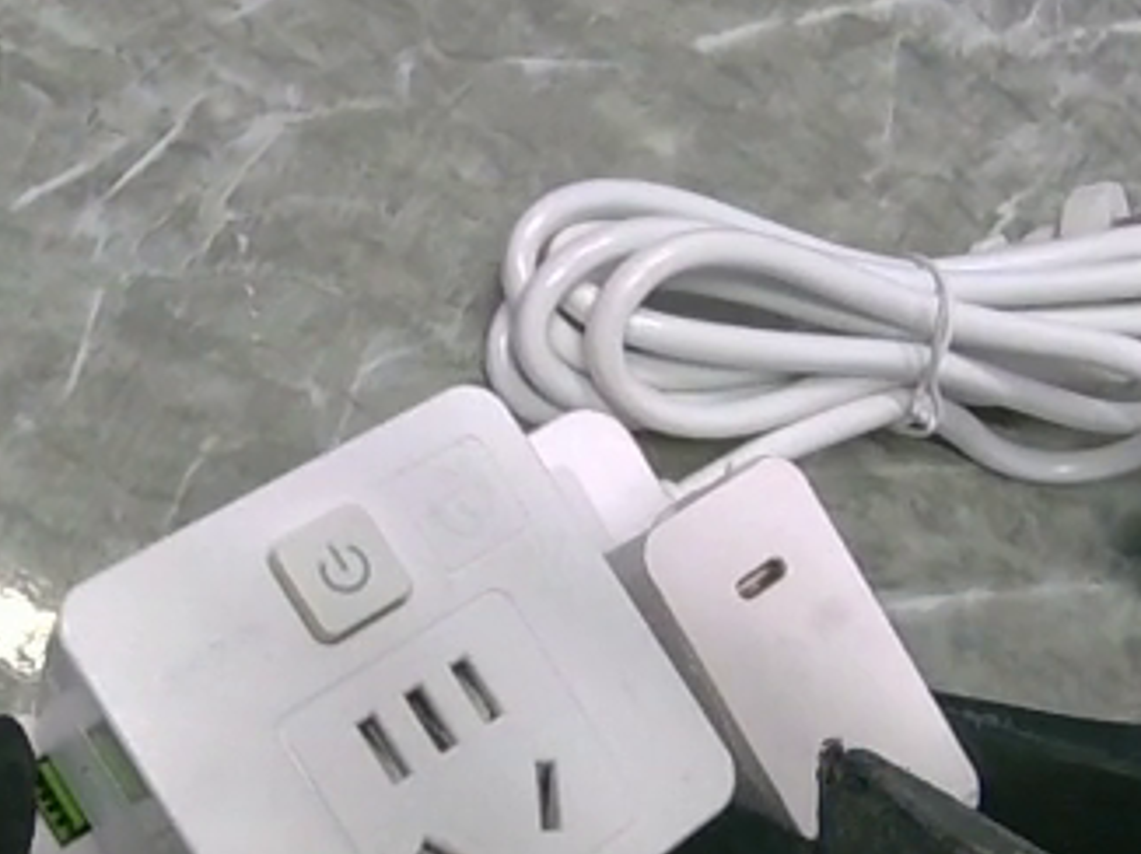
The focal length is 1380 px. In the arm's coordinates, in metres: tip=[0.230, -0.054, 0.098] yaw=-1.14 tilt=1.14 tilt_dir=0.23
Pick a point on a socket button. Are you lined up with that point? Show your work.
Socket button: pixel (334, 565)
Going straight down, the gripper lands at: (420, 770)
Gap right in the picture: about -0.011 m
Gap up in the picture: about 0.022 m
Picture right, in the arm's axes = (cos(yaw), sin(yaw)) = (cos(-1.14), sin(-1.14)) = (0.418, -0.909)
Picture up, in the arm's axes = (-sin(yaw), cos(yaw)) = (0.909, 0.418)
Move = gap right * picture right + gap up * picture up = -0.011 * (0.418, -0.909) + 0.022 * (0.909, 0.418) = (0.015, 0.019) m
Target = tip + move = (0.230, -0.054) + (0.015, 0.019) = (0.245, -0.035) m
Length of the move = sqrt(0.015^2 + 0.019^2) = 0.024 m
Lined up (within 0.02 m)? 0.024 >= 0.02, so no
